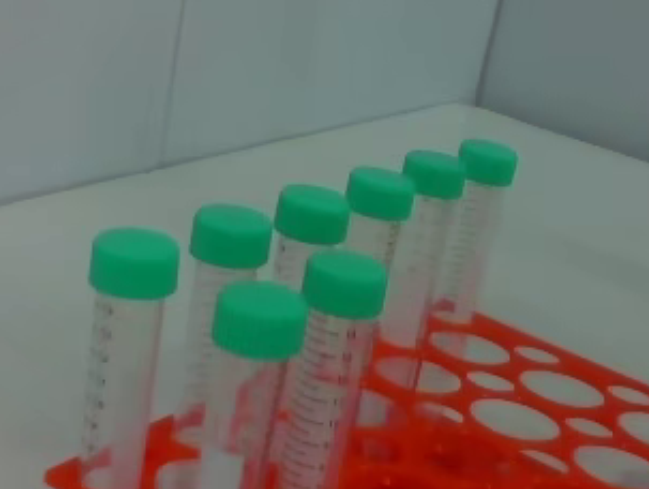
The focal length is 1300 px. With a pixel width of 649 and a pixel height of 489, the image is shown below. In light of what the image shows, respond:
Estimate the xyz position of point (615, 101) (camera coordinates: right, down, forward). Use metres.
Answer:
(0.214, -0.105, 0.963)

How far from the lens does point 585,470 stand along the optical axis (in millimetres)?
377

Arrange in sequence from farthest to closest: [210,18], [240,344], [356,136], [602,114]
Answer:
1. [602,114]
2. [356,136]
3. [210,18]
4. [240,344]

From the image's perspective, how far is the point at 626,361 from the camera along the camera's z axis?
60.3 centimetres

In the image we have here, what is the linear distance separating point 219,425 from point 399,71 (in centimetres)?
64.5

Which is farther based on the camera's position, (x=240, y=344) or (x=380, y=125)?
(x=380, y=125)

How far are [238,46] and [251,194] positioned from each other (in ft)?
0.30

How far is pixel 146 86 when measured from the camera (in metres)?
0.69

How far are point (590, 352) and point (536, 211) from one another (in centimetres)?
20.0

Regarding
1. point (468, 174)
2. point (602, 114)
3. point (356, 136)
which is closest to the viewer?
point (468, 174)

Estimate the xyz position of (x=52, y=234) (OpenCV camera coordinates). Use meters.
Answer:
(-0.126, -0.004, 0.604)

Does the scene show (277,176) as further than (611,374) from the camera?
Yes

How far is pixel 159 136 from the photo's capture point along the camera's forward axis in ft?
2.35

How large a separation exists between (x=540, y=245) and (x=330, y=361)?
1.406 feet

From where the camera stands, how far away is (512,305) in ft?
2.09

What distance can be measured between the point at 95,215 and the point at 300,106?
0.725 ft

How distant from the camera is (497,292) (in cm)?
64.9

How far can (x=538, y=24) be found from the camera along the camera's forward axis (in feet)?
3.22

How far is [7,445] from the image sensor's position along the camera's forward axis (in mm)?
430

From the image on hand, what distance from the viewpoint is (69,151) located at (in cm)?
65.9

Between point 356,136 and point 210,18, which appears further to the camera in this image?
point 356,136

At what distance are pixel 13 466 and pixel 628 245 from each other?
1.466 ft

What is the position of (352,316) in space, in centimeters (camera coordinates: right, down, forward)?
(0.7, 1.7, 31.2)
